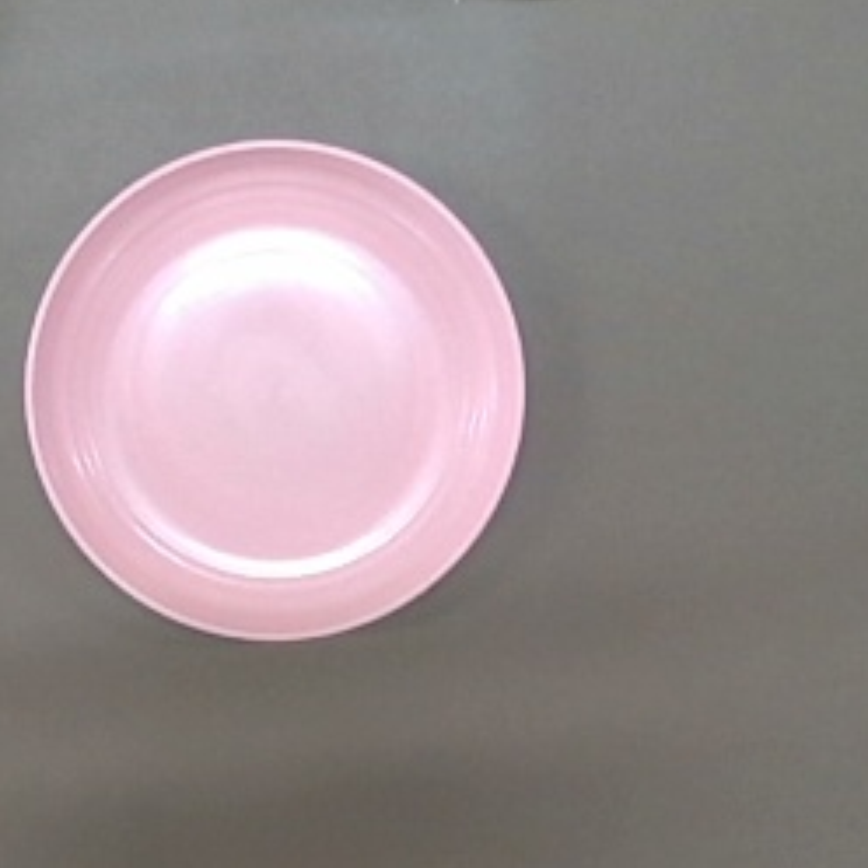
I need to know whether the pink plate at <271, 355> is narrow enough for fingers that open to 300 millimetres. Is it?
Yes.
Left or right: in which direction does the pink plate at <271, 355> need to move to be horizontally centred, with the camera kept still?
Right.
